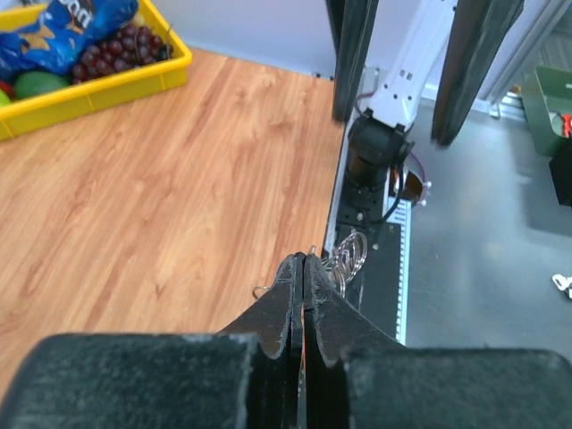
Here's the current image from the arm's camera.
1. Figure out whether the spot at (552, 323) or the spot at (345, 87) is nearer the camera.
spot at (345, 87)
2. Does the spot at (46, 62) or the spot at (224, 264) sit farther from the camera?
spot at (46, 62)
3. Between the spot at (552, 323) and the spot at (167, 18), how far is it? Report lengths in cm. Just the number.
91
4. Between the spot at (417, 241) and the spot at (46, 62), how far is it? Report lengths in cm. Just the number.
65
5. ok so the spot at (513, 197) and the spot at (167, 18), which one is further away from the camera in this shot
spot at (167, 18)
6. From the camera, how far is the spot at (417, 241)? Report lengths in cm. Just the number.
60
7. Let me check the distance from the spot at (513, 197) to the spot at (224, 264). Report lengths in cm. Just the number.
52
